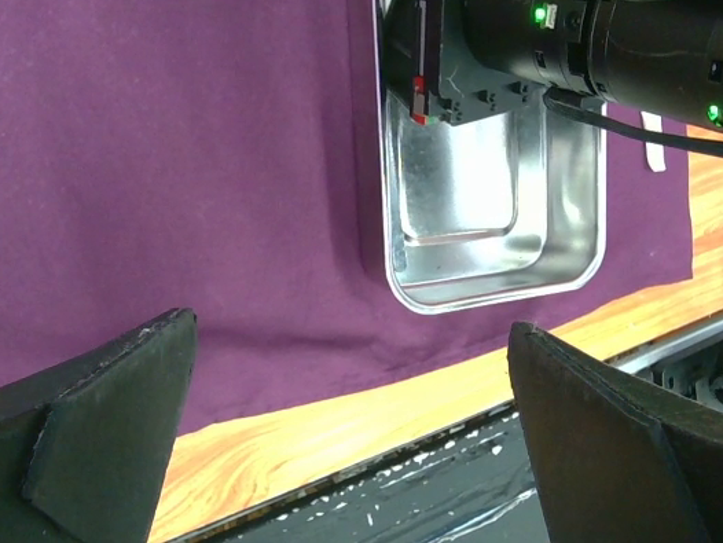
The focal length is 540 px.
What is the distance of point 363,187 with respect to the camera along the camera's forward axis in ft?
0.972

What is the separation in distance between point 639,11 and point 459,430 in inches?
11.32

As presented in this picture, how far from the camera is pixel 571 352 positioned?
0.380 feet

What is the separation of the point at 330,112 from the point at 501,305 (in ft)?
0.542

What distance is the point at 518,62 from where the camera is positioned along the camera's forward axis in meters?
0.192

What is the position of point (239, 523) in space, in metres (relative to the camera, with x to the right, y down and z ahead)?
(-0.070, 0.145, 0.309)

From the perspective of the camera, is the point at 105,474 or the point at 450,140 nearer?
the point at 105,474

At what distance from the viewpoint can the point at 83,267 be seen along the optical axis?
0.250 meters

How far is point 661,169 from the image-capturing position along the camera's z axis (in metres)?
0.417

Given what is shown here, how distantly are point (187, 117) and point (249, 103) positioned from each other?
0.033 metres

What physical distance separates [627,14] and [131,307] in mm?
236

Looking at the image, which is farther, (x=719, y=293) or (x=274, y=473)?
(x=719, y=293)

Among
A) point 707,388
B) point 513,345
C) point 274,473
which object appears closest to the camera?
point 513,345

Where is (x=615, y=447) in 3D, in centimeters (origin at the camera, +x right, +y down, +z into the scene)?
(4.2, 2.9, 8.9)

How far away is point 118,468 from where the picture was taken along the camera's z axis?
10.3cm

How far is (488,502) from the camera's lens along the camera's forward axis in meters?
0.386

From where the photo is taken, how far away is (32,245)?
24.0 cm

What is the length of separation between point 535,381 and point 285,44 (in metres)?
0.228

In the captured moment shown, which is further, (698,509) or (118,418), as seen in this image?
(118,418)

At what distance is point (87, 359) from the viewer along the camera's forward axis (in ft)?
0.343

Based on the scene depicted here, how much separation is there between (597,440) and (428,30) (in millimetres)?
168

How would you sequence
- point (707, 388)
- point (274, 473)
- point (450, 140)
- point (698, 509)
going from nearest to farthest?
point (698, 509) < point (274, 473) < point (450, 140) < point (707, 388)

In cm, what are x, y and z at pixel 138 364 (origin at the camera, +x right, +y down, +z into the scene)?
(-4.6, 1.9, 11.1)
